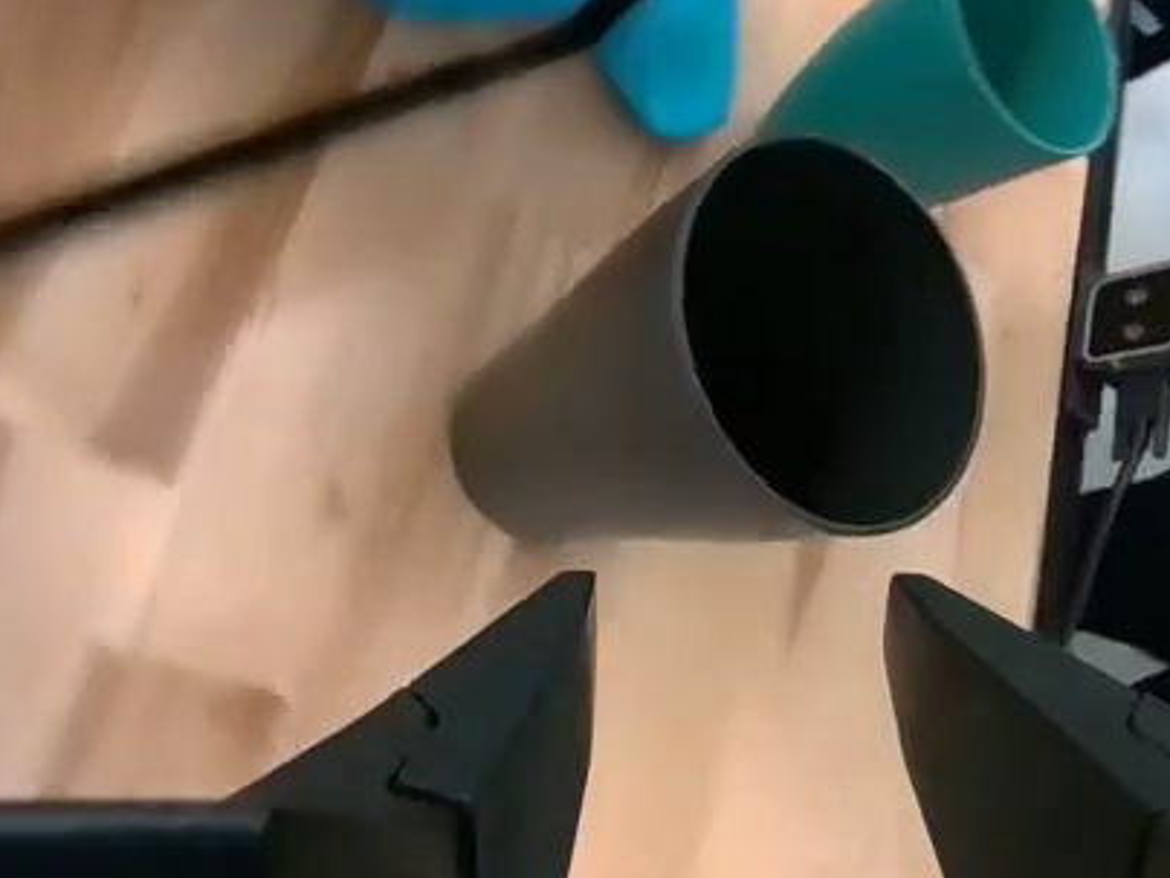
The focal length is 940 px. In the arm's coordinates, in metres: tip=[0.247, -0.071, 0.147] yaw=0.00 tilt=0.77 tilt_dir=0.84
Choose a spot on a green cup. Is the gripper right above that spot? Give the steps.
Green cup: pixel (960, 85)
Spot straight below the gripper: (365, 636)
Error right in the image ≈ 0.127 m
Error up in the image ≈ 0.151 m
Image right, in the arm's axes = (cos(yaw), sin(yaw)) = (cos(0.00), sin(0.00)) = (1.000, 0.000)
Image up, in the arm's axes = (-sin(yaw), cos(yaw)) = (0.000, 1.000)
Move = error right × image right + error up × image up = 0.127 × (1.000, 0.000) + 0.151 × (0.000, 1.000) = (0.127, 0.151) m
Goal = tip + move = (0.247, -0.071) + (0.127, 0.151) = (0.374, 0.080) m
Distance to move = √(0.127² + 0.151²) = 0.197 m
Lined up (within 0.02 m)? 0.197 ≥ 0.02, so no
